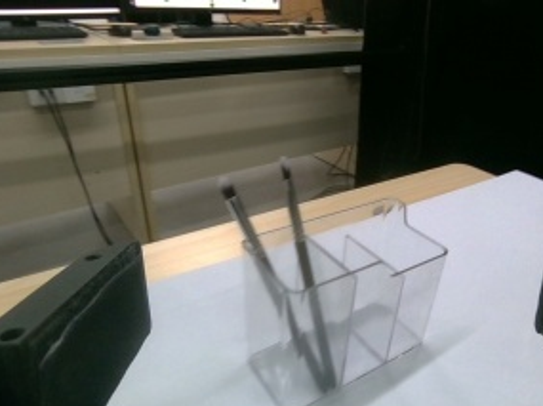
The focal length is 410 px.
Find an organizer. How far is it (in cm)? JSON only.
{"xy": [334, 323], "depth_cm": 23.9}
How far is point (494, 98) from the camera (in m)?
1.21
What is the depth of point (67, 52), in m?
1.09
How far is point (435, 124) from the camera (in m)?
1.45
